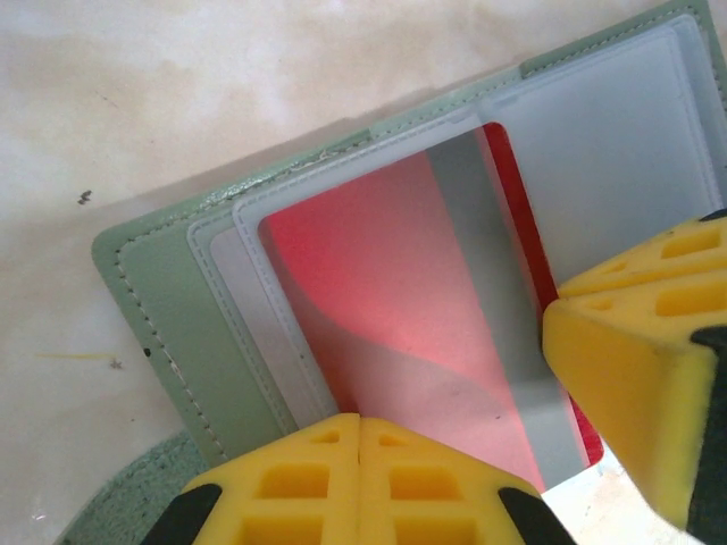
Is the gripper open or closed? Open
By how much, and which way, is the card holder near x=170, y=307 off to the side of the gripper (cm)? A rough figure will do. Return JSON. Positive means right. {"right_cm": -4}
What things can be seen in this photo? A green card holder with clear sleeves, a red and grey card, yellow gripper fingers, a pale marbled surface and part of a rough green object.
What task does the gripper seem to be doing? Handling a card in a card holder, perhaps pulling it out or putting it in
Would the jaws have to travel up or down in the wrist-cam image to be aimed directly at the card holder near x=170, y=307? Return JSON. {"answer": "up"}
